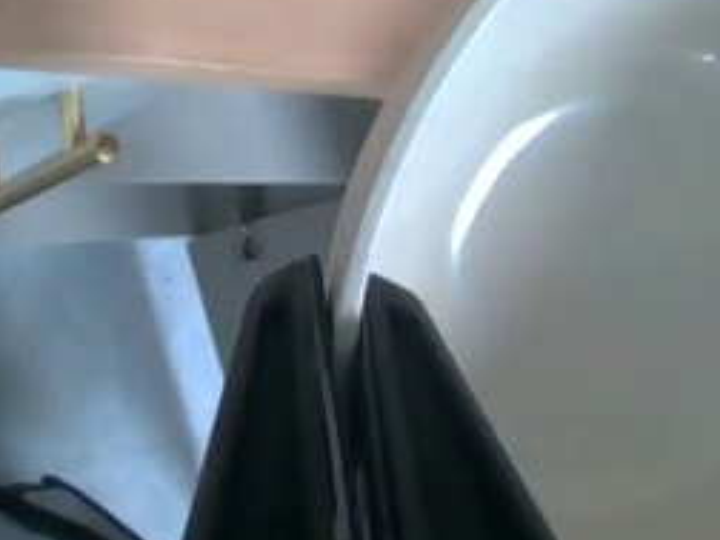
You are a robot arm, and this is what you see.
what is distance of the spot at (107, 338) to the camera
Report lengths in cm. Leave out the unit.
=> 108.0
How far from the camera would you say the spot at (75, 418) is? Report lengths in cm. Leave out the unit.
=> 104.7
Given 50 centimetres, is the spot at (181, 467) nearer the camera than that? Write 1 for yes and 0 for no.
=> 0
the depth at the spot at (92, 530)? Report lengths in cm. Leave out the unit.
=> 84.5
